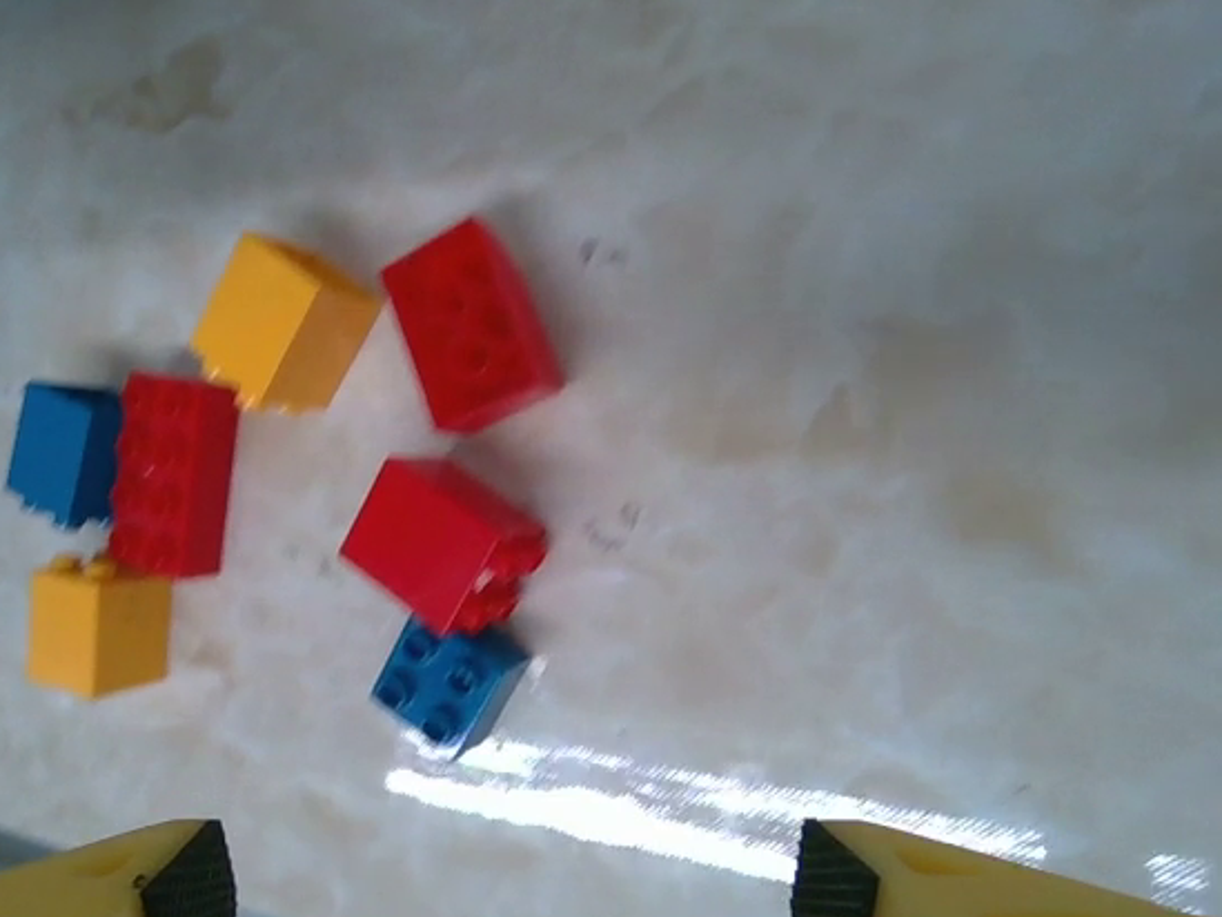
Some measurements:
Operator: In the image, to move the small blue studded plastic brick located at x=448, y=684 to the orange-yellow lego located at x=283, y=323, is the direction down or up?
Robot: up
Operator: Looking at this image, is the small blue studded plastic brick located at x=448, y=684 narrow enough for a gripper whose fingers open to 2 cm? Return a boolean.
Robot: False
